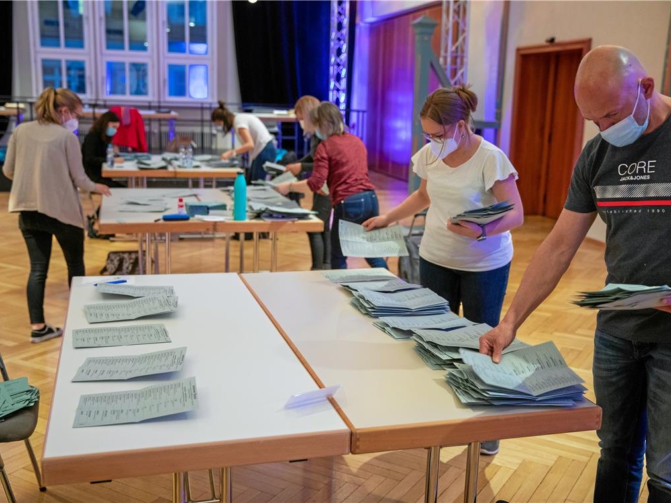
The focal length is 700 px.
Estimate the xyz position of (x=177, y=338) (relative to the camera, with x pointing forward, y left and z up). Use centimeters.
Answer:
(203, 46, -25)

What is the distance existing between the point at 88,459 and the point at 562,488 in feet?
6.36

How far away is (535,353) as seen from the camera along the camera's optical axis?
1.76 meters

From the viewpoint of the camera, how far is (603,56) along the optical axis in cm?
164

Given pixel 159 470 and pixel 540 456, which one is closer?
pixel 159 470

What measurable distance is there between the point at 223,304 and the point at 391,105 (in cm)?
1035

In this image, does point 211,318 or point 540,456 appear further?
point 540,456

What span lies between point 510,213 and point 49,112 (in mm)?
2684

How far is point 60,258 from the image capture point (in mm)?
6188

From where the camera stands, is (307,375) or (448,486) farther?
(448,486)

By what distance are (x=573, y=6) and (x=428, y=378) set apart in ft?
22.4

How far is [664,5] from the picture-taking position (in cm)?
628

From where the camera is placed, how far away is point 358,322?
2202 millimetres

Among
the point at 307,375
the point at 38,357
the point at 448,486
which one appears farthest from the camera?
the point at 38,357

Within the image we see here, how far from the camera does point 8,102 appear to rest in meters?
11.0

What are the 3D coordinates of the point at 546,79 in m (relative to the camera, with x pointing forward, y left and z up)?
(8.53, -2.58, 2.11)

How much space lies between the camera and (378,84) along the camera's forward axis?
12.9 metres

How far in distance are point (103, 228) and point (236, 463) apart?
2587mm

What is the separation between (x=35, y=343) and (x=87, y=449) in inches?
121

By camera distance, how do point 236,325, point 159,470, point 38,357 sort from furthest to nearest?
point 38,357
point 236,325
point 159,470

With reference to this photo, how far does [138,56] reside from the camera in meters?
12.2

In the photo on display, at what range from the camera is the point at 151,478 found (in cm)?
266

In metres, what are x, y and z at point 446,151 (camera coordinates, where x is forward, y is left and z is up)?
(2.65, -0.42, 0.38)
